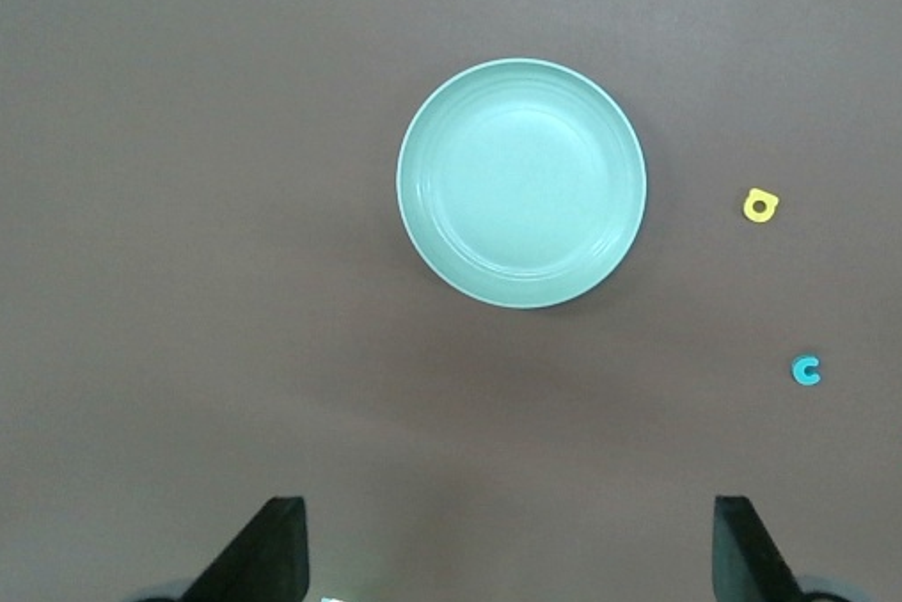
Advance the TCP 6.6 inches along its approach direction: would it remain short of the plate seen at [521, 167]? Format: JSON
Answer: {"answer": true}
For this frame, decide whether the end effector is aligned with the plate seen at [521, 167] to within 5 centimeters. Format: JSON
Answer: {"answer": false}
